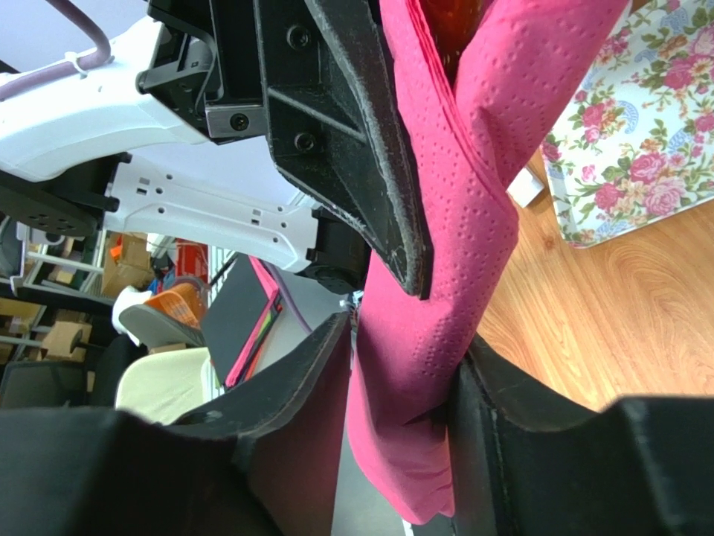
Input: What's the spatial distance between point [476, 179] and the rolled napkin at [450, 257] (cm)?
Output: 2
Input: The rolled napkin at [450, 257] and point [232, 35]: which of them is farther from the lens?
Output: point [232, 35]
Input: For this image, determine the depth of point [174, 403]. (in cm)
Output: 151
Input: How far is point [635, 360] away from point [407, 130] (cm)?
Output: 37
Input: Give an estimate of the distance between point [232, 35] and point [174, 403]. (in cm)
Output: 153
